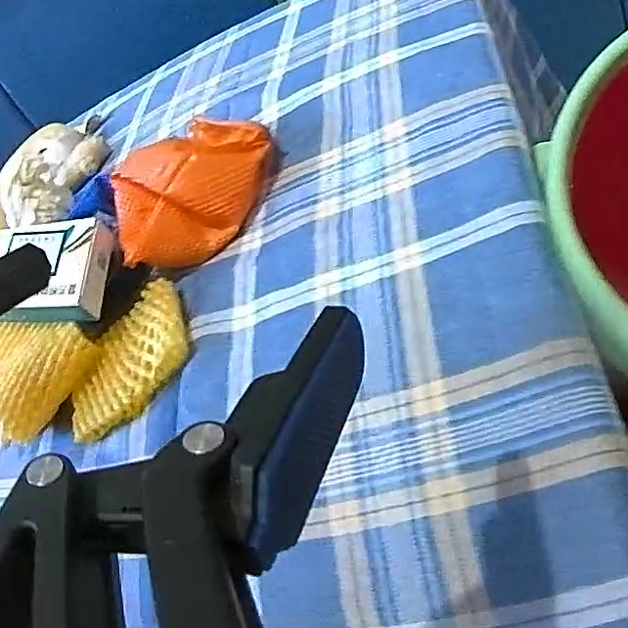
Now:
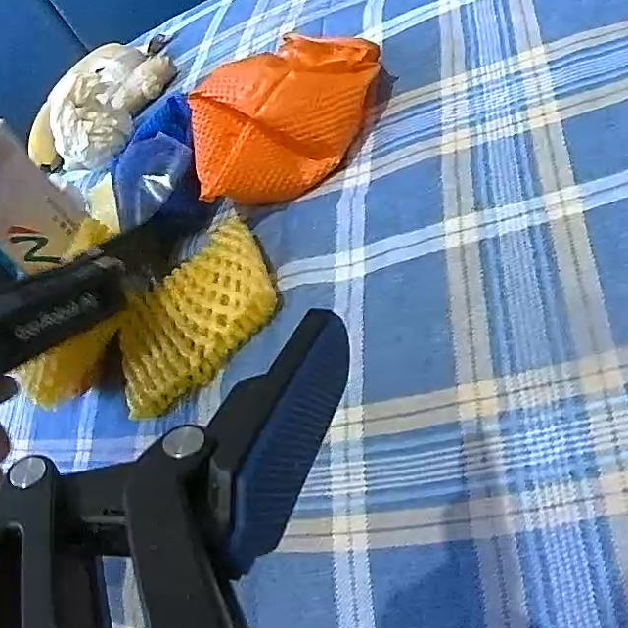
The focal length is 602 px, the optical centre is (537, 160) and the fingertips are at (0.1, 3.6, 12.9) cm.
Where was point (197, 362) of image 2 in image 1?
[129, 401]
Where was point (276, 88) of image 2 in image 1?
[181, 168]
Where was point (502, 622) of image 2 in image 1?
[354, 605]
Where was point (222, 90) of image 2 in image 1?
[137, 171]
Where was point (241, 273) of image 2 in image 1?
[161, 327]
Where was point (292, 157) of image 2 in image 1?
[198, 227]
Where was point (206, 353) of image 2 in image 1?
[136, 393]
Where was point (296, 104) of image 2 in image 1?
[199, 181]
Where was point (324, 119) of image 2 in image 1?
[223, 193]
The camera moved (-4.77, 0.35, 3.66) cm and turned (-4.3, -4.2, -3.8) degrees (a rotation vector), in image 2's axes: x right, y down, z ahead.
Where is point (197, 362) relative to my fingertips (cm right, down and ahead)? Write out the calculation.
In image 1: (129, 401)
Lens distortion: too large to triangulate
Estimated depth ≈ 19.7 cm
Right of the camera ≈ -13.2 cm
Down from the camera ≈ 7.9 cm
Offset = (right, down, depth) - fingertips = (-13.2, 7.9, 19.7) - (0.1, 3.6, 12.9) = (-13.3, 4.3, 6.8) cm
Would the fingertips close on that exact spot? no
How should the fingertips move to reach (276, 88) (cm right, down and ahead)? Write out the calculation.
In image 1: (181, 168)
Lens distortion: too large to triangulate
Estimated depth ≈ 24.5 cm
Right of the camera ≈ -11.5 cm
Down from the camera ≈ -3.2 cm
Offset = (right, down, depth) - fingertips = (-11.5, -3.2, 24.5) - (0.1, 3.6, 12.9) = (-11.6, -6.8, 11.6) cm
Would the fingertips close on that exact spot? no
